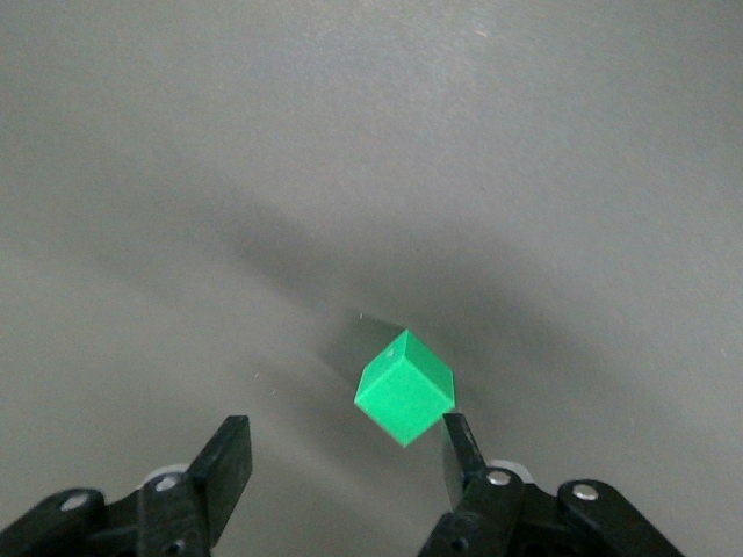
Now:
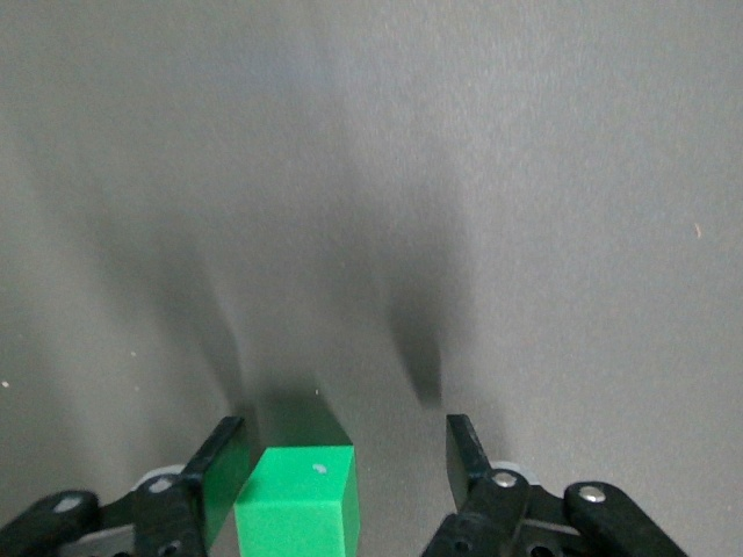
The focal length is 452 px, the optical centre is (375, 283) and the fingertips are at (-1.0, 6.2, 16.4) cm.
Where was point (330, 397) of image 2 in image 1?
[373, 314]
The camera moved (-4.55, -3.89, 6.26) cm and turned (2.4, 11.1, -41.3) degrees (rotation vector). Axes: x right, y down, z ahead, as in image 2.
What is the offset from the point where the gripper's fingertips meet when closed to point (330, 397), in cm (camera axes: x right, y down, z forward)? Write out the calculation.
In image 1: (373, 314)
Lens distortion: small
Without the rotation = (373, 314) rotated by (-2.4, -11.1, 41.3) degrees = (264, 292)
Disparity in y = 292 - 397 = -105 px
Pixels from centre = 292 - 283 = 9 px
Depth = (focal length * move down - pixels from centre * move ahead) / disparity = (452 * (-3.89) - 9 * 6.26) / (-105) = (-1758.28 - 56.34) / (-105) = -1814.62 / (-105) = 17.3 cm
Right of the camera = (x - centre x) * depth / focal length = (330 - 375) * 17.3 / 452 = -1.7 cm
Down from the camera = (y - centre y) * depth / focal length = (397 - 283) * 17.3 / 452 = 4.4 cm
Offset = (right, down, depth) - fingertips = (-1.7, 4.4, 17.3) - (-1.0, 6.2, 16.4) = (-0.7, -1.8, 0.9) cm
Between the fingers? maybe
